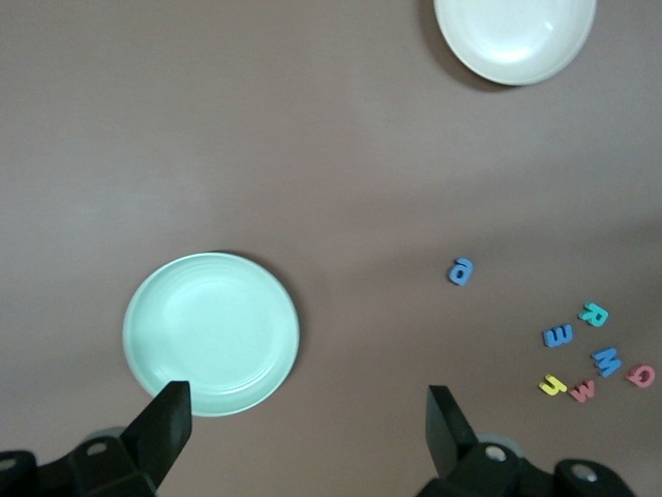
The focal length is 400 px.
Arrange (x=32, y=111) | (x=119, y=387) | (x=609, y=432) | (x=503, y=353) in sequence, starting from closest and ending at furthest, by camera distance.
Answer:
1. (x=32, y=111)
2. (x=119, y=387)
3. (x=503, y=353)
4. (x=609, y=432)

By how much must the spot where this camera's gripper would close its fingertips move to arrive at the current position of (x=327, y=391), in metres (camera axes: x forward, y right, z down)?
(0.358, 0.001, 0.119)

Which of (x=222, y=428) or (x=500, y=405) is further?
(x=500, y=405)

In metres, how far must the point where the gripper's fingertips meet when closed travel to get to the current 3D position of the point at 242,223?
0.348

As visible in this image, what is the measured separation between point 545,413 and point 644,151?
383 mm

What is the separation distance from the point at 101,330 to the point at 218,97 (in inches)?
12.23

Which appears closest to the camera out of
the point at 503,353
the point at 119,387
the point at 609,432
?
the point at 119,387

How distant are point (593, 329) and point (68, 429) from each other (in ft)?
2.307

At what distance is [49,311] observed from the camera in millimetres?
470

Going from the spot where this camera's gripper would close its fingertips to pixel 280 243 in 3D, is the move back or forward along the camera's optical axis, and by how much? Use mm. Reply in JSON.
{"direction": "forward", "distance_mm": 327}

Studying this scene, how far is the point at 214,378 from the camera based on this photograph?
19.54 inches

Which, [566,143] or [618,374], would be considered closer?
[566,143]

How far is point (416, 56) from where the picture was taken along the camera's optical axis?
481 mm

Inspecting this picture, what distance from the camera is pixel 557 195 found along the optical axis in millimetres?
524

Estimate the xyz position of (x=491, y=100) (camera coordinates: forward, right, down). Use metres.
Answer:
(0.498, 0.197, -0.190)

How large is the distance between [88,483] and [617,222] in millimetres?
637

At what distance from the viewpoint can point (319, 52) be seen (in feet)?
1.536

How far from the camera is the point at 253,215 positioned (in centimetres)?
48.3

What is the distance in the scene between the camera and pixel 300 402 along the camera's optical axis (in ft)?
1.705

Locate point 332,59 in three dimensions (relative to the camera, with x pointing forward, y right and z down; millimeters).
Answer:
(471, -2, -228)

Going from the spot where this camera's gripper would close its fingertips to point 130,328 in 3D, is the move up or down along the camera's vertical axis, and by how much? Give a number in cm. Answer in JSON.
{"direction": "down", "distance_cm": 2.5}

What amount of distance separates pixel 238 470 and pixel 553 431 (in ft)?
1.460

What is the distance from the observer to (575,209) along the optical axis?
0.530 m

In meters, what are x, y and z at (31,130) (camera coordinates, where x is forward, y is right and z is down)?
(0.443, -0.338, -0.136)

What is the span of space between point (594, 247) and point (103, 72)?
2.129 ft

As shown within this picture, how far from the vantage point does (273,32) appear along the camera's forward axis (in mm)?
460

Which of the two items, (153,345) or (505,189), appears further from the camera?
(505,189)
